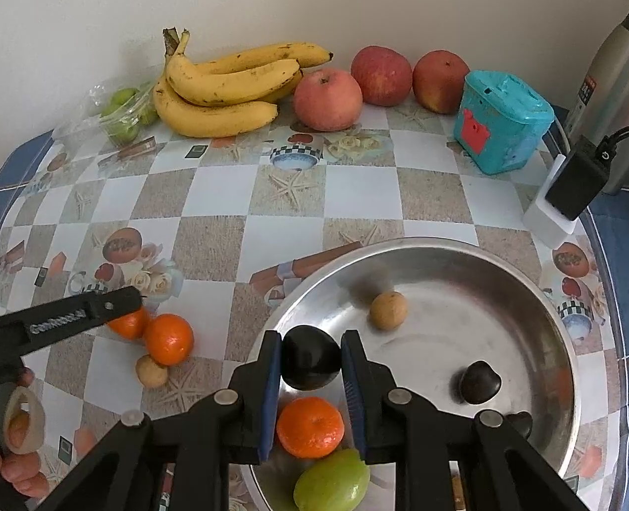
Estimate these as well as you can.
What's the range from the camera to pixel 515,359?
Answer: 0.181 meters
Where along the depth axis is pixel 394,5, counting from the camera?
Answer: 0.278 meters
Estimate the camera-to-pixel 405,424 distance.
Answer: 0.068 meters
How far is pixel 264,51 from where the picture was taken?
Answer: 0.289 meters
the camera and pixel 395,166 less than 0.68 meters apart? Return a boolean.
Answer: True
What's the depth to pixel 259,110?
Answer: 0.291 meters
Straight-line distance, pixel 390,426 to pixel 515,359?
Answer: 0.172 meters
